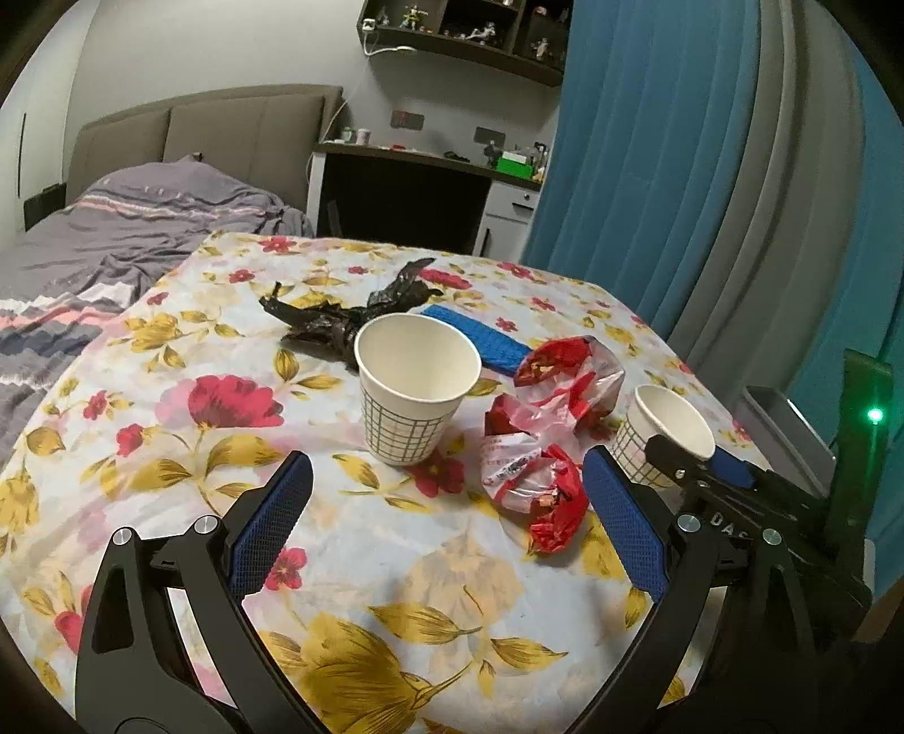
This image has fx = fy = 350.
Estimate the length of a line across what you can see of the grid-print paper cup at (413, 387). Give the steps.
True size ≈ 6.0 cm
Opposite edges: (362, 394), (476, 380)
Apparent size = √((476 - 362)² + (394 - 380)²) = 115 px
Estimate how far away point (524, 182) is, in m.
1.254
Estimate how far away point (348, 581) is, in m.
0.143
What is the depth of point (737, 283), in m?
0.474
